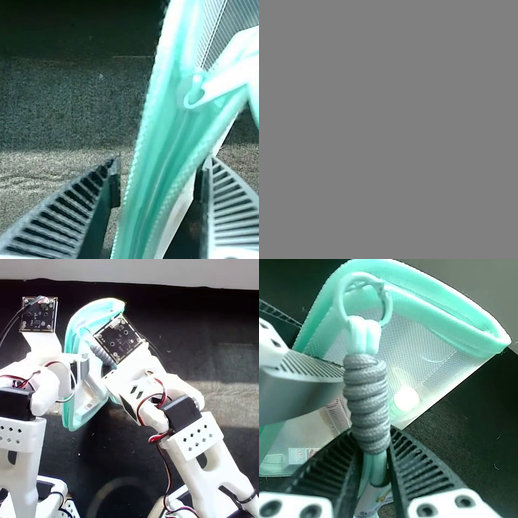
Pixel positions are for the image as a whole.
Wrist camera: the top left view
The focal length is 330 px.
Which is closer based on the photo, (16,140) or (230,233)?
(230,233)

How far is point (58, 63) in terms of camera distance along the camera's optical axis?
29.8cm

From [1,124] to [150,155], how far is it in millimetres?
205

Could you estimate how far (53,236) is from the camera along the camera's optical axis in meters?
0.089

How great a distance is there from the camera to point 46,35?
0.993ft

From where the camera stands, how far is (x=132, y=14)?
31.5 cm

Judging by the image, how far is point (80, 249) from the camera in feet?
0.285

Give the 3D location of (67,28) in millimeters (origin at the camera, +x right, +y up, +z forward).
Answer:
(-58, 95, 306)

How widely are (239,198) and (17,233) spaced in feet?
0.211

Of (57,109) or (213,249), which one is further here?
(57,109)

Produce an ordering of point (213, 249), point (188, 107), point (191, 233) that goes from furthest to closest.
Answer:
1. point (191, 233)
2. point (188, 107)
3. point (213, 249)

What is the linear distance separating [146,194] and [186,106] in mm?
35

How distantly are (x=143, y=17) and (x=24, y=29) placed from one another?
0.368ft

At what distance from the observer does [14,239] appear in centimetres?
8.7

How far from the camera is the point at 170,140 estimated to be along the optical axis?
110 millimetres

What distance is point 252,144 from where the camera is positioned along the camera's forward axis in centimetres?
29.5

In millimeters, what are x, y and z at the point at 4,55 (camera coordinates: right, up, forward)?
(-111, 66, 295)
